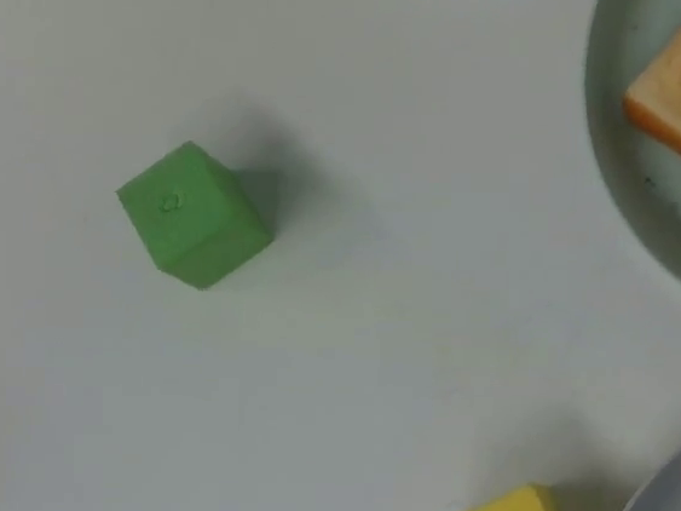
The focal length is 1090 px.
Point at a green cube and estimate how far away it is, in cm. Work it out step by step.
Pixel: (190, 210)
Opposite edges: (157, 163), (230, 272)
Apparent span = √((230 - 157)² + (272 - 163)²) = 131 px
Actual span ≈ 4.6 cm
Distance from the camera = focal length × actual span / apparent span = 1090 × 4.6 / 131 = 38.3 cm
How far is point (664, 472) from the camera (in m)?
0.337
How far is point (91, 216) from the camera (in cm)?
43.5
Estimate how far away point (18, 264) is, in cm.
44.2
